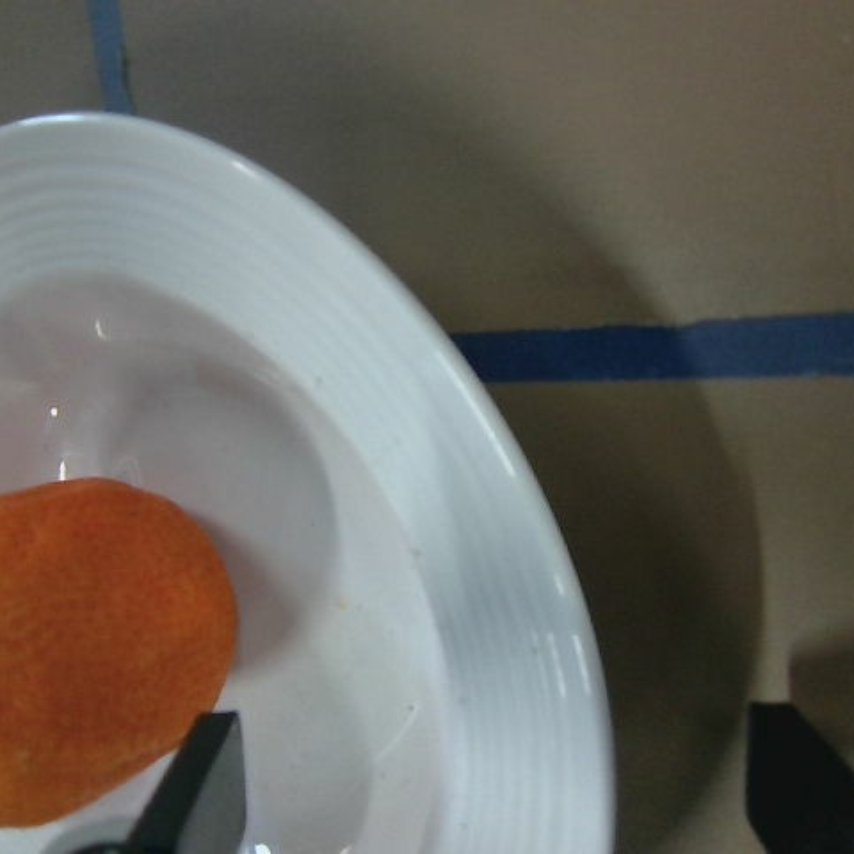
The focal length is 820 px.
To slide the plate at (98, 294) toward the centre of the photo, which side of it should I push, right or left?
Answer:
left
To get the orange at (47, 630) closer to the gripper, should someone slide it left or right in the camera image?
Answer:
right
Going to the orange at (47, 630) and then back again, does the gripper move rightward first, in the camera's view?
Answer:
no
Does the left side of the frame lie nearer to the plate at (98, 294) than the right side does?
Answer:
yes
